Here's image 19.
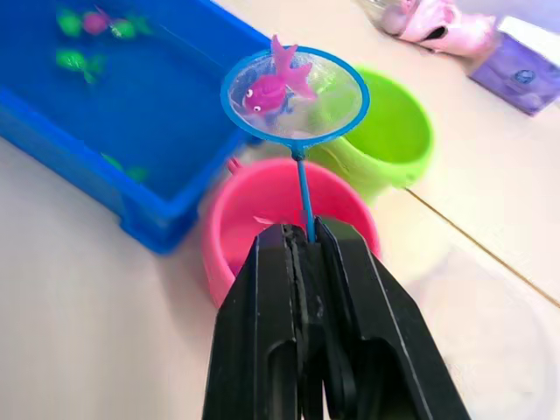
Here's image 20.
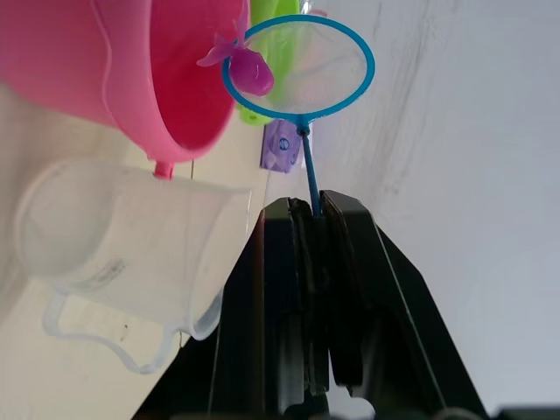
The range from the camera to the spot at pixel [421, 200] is 719 mm.
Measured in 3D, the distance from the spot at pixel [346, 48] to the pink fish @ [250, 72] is 52 mm.
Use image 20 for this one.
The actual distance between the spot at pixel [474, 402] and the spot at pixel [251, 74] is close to 151 mm.
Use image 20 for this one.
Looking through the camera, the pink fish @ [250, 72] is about 164 mm away.
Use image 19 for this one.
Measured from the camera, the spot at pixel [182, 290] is 251 mm away.
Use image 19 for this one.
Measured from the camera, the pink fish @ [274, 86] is 181 mm away.
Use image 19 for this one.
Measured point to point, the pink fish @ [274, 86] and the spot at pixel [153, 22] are 234 mm apart.
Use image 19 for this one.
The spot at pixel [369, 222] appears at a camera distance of 230 mm.
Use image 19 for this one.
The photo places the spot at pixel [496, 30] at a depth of 528 mm.
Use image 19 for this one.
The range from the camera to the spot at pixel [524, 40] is 499 mm.
